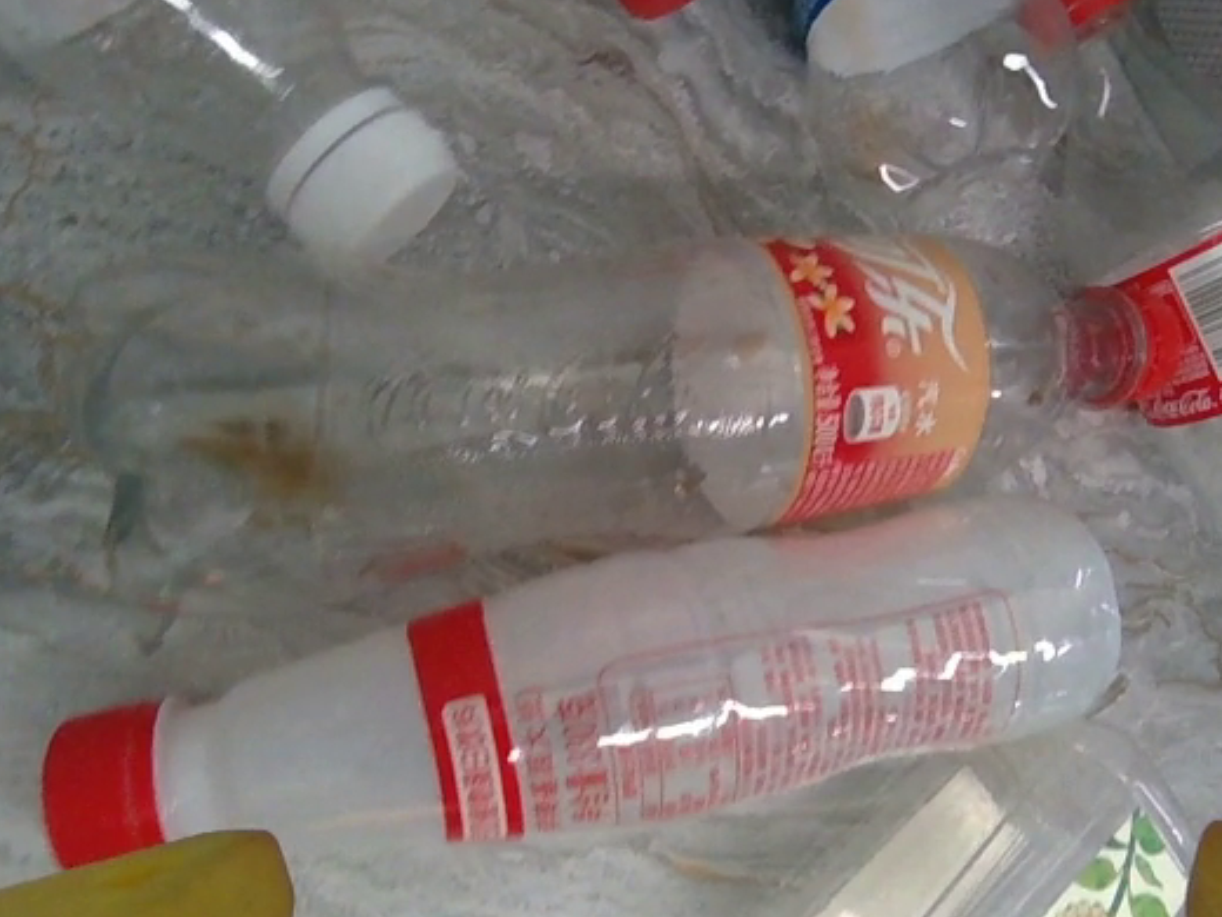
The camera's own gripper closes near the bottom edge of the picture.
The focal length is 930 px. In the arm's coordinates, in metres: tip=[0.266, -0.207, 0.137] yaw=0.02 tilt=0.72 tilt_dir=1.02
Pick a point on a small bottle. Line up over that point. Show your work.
Small bottle: pixel (1192, 215)
Spot straight below the gripper: (549, 788)
Offset right in the image: about 0.167 m
Offset up in the image: about 0.140 m
Image right, in the arm's axes = (cos(yaw), sin(yaw)) = (cos(0.02), sin(0.02)) = (1.000, 0.020)
Image up, in the arm's axes = (-sin(yaw), cos(yaw)) = (-0.020, 1.000)
Move = offset right * image right + offset up * image up = 0.167 * (1.000, 0.020) + 0.140 * (-0.020, 1.000) = (0.164, 0.143) m
New position = tip + move = (0.266, -0.207) + (0.164, 0.143) = (0.430, -0.064) m
Distance to move = sqrt(0.164^2 + 0.143^2) = 0.218 m
Lined up already (within 0.02 m)? 0.218 >= 0.02, so no
